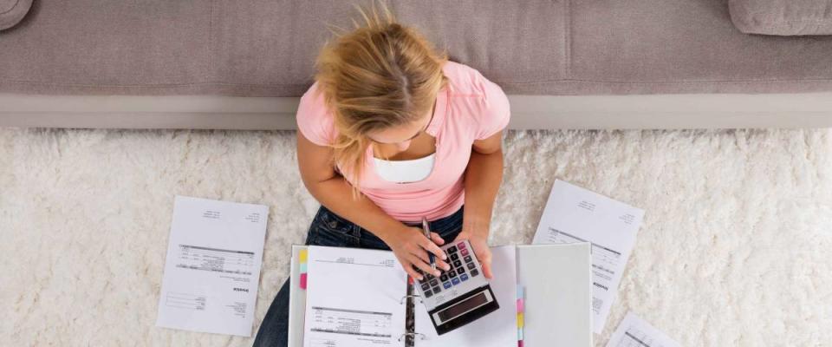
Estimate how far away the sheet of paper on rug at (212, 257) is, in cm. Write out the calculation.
Edge pixels: (221, 200), (203, 332)
True size ≈ 35.4 cm
Size in the image = sqrt((221 - 203)^2 + (332 - 200)^2) = 133 px
Focal length ≈ 650 px
Distance = focal length * true size / size in the image = 650 * 35.4 / 133 = 173.0 cm
